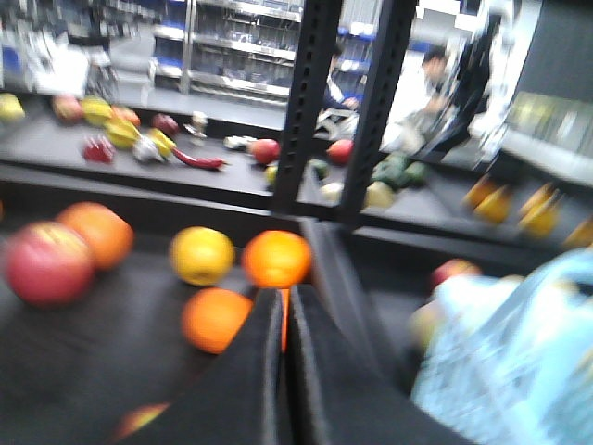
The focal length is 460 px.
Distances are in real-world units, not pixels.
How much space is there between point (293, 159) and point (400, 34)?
0.268m

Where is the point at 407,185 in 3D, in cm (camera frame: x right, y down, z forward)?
(39.2, -5.7, 147.9)

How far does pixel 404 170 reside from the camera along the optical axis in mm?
1490

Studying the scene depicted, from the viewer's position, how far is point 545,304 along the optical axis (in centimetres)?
34.6

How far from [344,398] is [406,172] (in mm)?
1459

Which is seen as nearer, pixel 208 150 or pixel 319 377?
pixel 319 377

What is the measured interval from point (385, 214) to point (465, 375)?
544mm

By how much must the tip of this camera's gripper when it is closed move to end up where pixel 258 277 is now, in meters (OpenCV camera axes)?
(-0.039, 0.078, 0.547)

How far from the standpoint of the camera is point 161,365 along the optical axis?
1.652ft

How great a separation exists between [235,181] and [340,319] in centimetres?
68.8

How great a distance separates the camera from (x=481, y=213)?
1.276 m

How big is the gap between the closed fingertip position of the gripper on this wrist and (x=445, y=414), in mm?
393

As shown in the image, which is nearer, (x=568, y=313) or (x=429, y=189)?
(x=568, y=313)

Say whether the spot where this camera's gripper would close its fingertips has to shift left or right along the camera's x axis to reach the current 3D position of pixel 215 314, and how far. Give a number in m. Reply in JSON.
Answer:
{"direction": "left", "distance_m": 0.079}

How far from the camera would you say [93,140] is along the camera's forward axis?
3.427 ft

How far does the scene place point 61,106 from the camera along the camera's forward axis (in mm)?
1373

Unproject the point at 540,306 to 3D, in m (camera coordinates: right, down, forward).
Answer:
(0.191, 0.077, 0.347)

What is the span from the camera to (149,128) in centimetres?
148.4

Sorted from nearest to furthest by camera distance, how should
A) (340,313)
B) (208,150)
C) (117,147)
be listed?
(340,313)
(117,147)
(208,150)

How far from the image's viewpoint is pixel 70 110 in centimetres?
138.8

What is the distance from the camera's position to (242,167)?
4.295 ft

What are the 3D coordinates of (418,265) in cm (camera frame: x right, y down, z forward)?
(24.6, 11.6, 85.4)

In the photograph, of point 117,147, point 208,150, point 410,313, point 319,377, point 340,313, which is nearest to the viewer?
point 319,377

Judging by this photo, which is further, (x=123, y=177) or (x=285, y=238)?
(x=123, y=177)

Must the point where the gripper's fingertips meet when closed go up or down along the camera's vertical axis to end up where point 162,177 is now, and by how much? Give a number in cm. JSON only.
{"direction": "up", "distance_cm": 8.1}

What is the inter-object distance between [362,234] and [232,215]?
23.6 centimetres

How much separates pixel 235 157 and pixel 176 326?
2.865 ft
